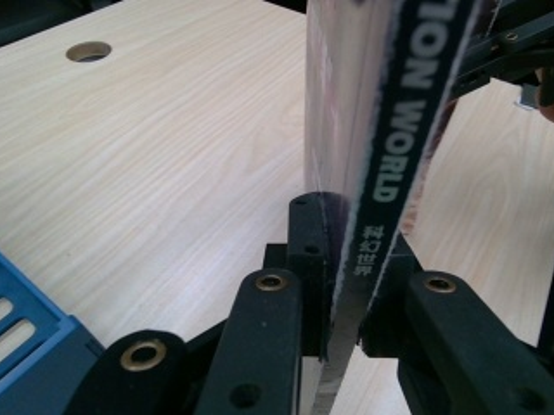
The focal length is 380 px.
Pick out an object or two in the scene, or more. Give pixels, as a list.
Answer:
- glossy spine band (386, 165)

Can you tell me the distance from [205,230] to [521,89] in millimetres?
390

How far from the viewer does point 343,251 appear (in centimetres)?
6.1

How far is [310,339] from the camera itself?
3.31 inches

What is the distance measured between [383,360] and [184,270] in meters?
0.143

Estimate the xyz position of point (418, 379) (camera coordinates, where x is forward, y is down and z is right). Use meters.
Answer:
(0.070, 0.033, 0.027)

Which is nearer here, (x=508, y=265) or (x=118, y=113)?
(x=508, y=265)

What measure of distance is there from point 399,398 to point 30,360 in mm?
180

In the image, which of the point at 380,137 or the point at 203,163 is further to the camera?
the point at 203,163

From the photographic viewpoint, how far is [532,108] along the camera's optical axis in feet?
1.280

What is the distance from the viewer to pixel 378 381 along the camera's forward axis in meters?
0.215

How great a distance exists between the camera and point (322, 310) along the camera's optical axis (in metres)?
0.081

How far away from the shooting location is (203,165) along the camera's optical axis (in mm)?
331

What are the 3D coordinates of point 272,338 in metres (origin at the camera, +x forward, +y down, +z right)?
(0.061, 0.021, -0.001)

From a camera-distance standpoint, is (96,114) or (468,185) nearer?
(468,185)

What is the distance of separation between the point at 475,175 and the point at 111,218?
305 mm

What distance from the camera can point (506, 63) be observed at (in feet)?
0.534

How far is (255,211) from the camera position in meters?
0.297
